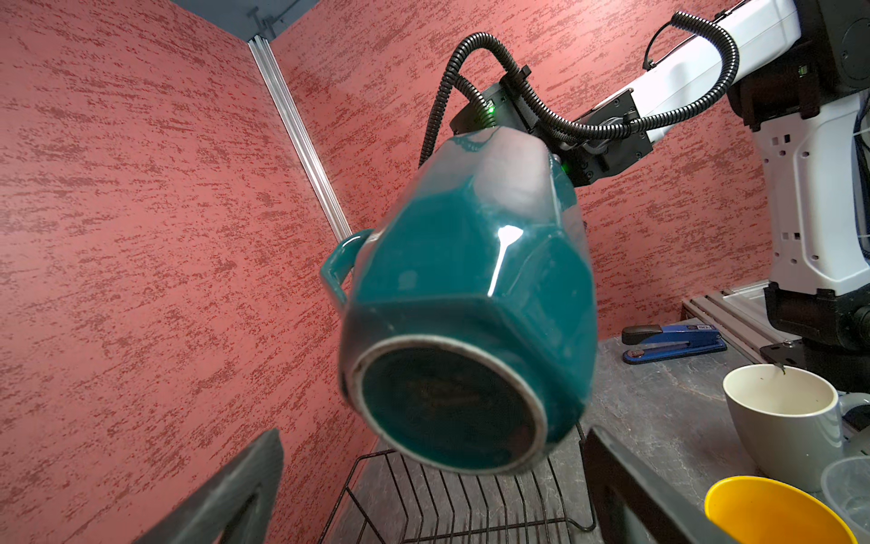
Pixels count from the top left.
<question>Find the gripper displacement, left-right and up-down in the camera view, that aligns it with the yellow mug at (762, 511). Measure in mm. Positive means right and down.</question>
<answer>(+290, +209)</answer>
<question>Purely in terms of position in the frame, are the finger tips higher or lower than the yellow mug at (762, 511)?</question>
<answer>higher</answer>
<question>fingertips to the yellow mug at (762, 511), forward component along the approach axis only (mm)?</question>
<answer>86</answer>
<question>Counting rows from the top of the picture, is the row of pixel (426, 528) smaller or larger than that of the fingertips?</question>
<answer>larger</answer>
